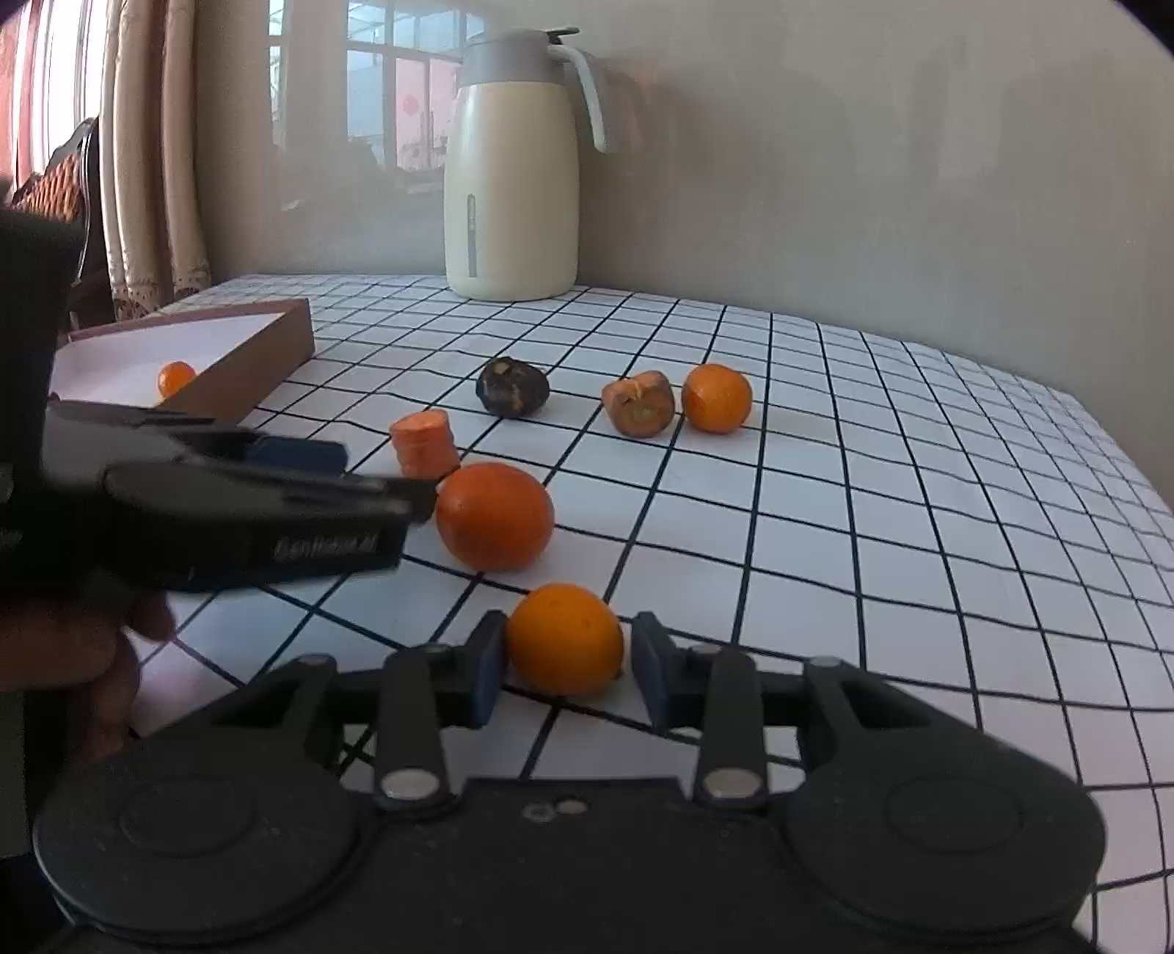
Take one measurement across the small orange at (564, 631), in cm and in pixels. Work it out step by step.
True size ≈ 2.9 cm
Endpoints: (564, 583), (564, 697)
Size in the image = 697 - 583 = 114 px
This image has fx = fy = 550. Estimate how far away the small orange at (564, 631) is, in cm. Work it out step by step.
Depth = focal length * true size / size in the image = 550 * 2.9 / 114 = 14.0 cm
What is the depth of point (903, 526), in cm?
22.5
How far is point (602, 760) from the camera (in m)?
0.138
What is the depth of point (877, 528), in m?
0.225
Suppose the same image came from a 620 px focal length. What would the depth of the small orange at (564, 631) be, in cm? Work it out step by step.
Depth = focal length * true size / size in the image = 620 * 2.9 / 114 = 15.8 cm
